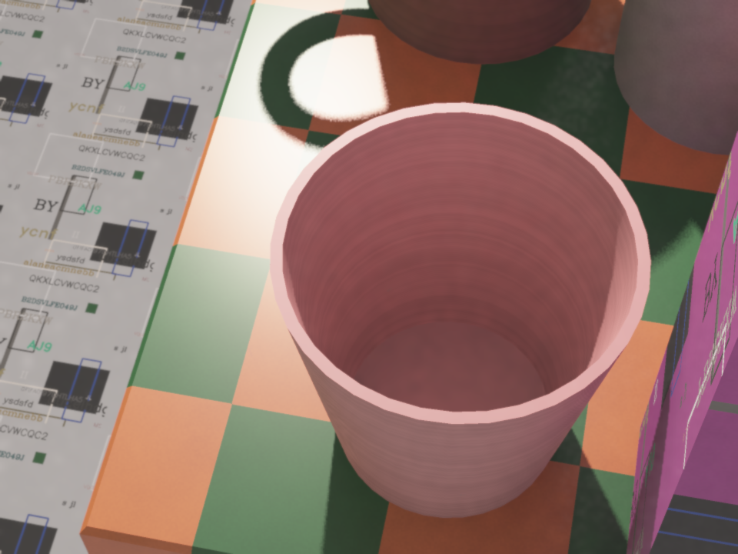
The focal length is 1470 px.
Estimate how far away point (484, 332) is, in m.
0.438
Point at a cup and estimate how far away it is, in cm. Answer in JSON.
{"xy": [457, 296], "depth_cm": 43.1}
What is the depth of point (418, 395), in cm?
42.7
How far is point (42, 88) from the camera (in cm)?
160.3
